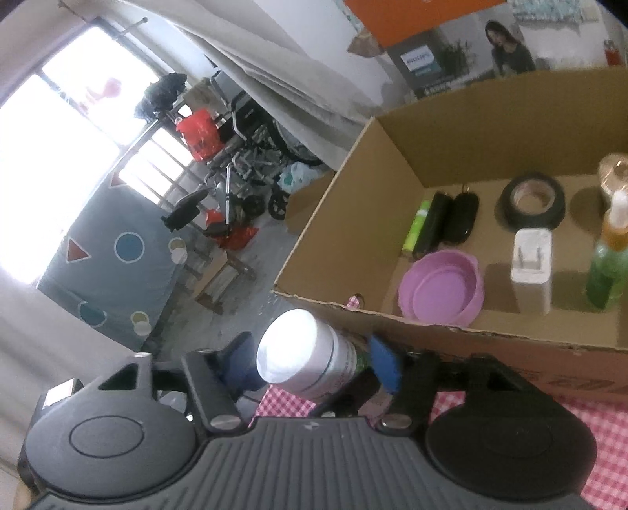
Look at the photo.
**Identify the one closer to the camera: the white charger at column 531, row 270 or the purple bowl at column 441, row 289.**
The white charger, I think.

**How far off is the box at column 353, row 220 from whoever took this picture?**
25.1 centimetres from the camera.

**How far is the tape roll at column 534, row 200 from where the picture was taken?**
Looks like 20.2 centimetres.

**Give the depth of the point at column 62, row 272 relative to the camera.**
Around 138.1 centimetres.

**Say the depth of the wheelchair at column 251, row 172.**
It's roughly 146.9 centimetres from the lens.

